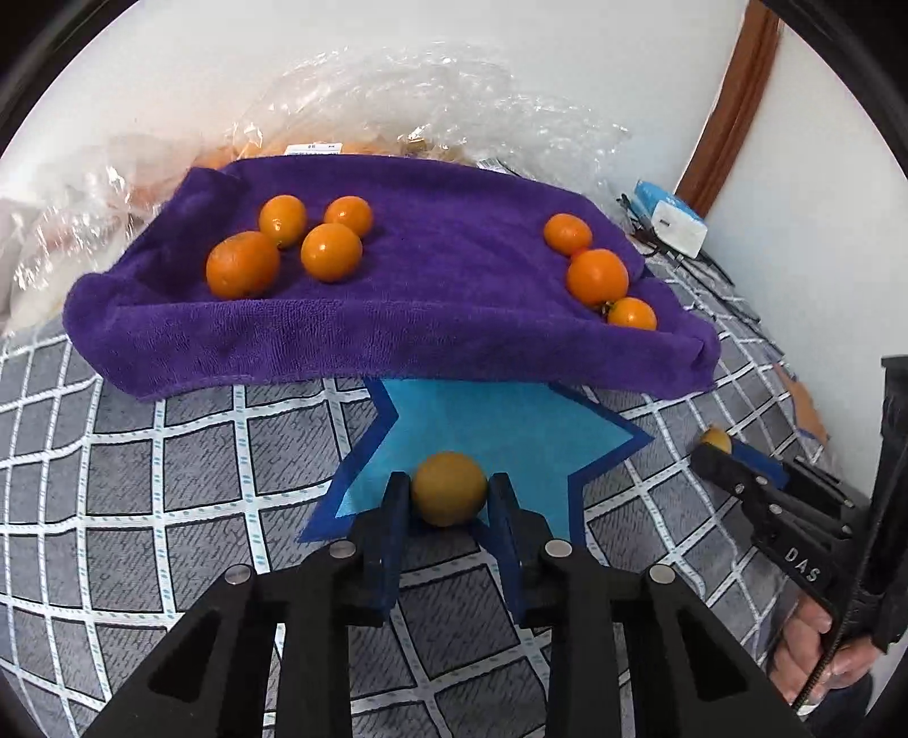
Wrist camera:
[request] If a sideways scanning beam hits the yellow-brown fruit near (x=449, y=486) after the checked bedcover near (x=170, y=454), is it travelling toward the left or right?
[reply] right
[request] If the wrist camera rolled 180 degrees about its lens axis, on which side of the yellow-brown fruit near (x=449, y=486) would the checked bedcover near (x=170, y=454) appear, right or left?
[reply] right
